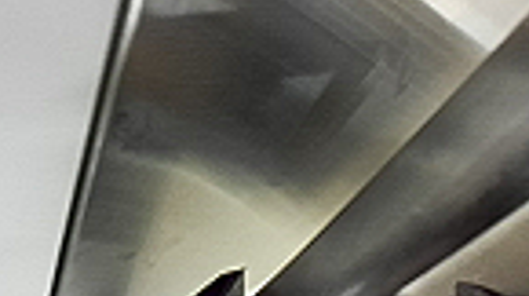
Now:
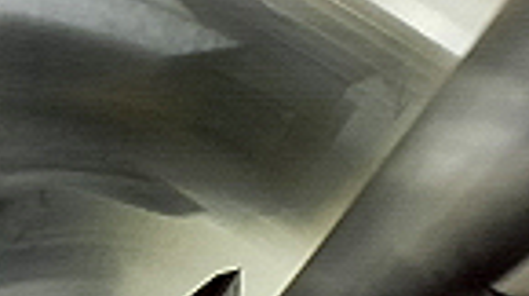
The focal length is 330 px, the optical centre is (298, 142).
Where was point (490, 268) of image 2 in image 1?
on the gripper
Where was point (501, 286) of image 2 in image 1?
on the gripper
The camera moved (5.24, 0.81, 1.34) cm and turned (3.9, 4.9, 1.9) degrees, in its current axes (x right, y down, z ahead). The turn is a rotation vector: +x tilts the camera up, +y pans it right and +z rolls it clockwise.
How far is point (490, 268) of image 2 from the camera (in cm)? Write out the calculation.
Same point in image 1: it moves with the camera, so can't triangulate
Depth ≈ 10.1 cm
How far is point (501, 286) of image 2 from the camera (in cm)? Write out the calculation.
Same point in image 1: it moves with the camera, so can't triangulate
Depth ≈ 10.8 cm
